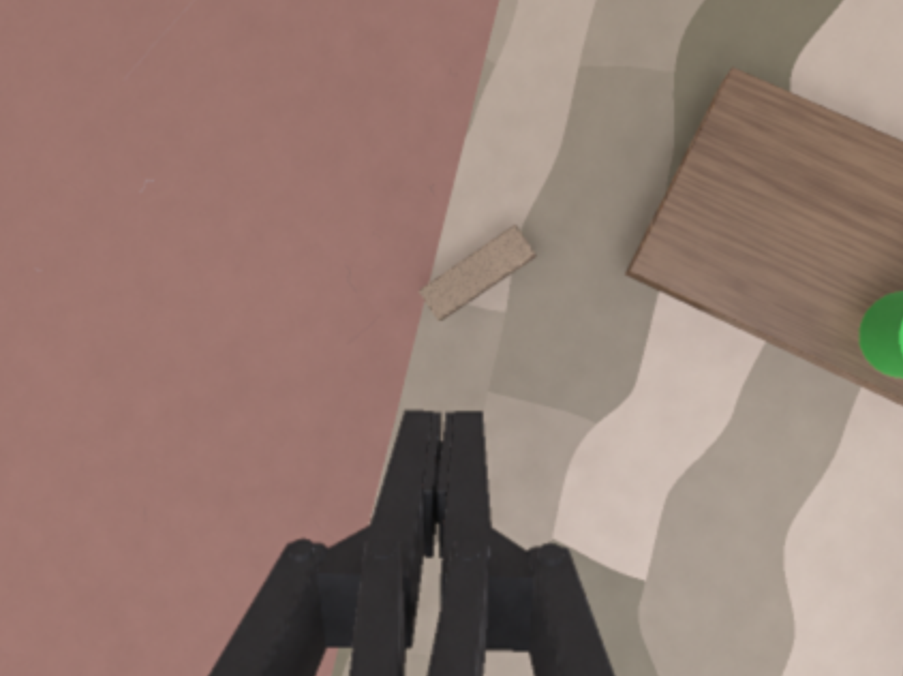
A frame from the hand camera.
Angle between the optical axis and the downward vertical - 10°
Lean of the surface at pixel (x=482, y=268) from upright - 90°
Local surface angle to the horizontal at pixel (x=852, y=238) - 0°
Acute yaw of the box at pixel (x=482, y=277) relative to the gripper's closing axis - 34°
